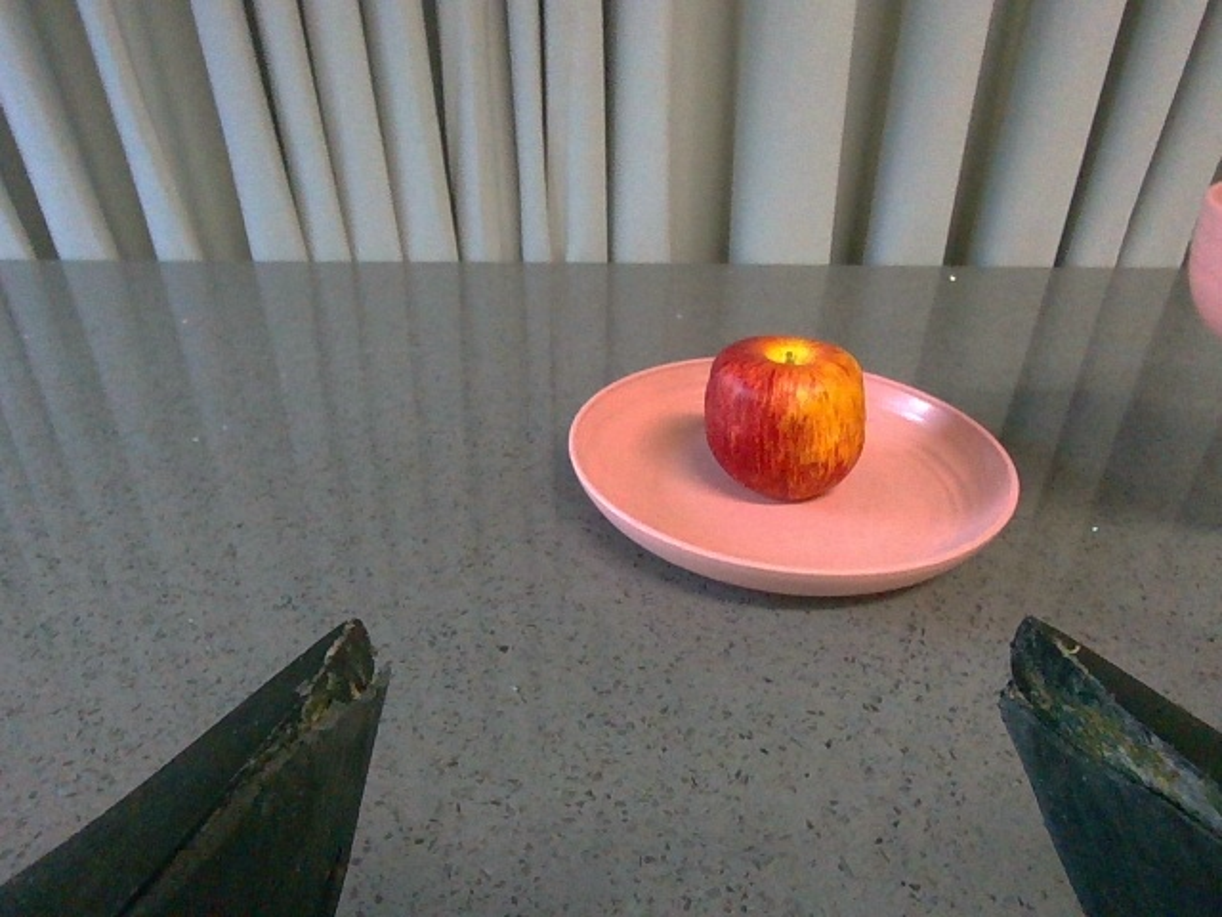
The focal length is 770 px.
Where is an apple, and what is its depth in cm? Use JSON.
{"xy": [787, 415], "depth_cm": 30.4}
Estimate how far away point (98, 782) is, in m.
0.217
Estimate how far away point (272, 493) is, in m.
0.354
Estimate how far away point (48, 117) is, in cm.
64.6
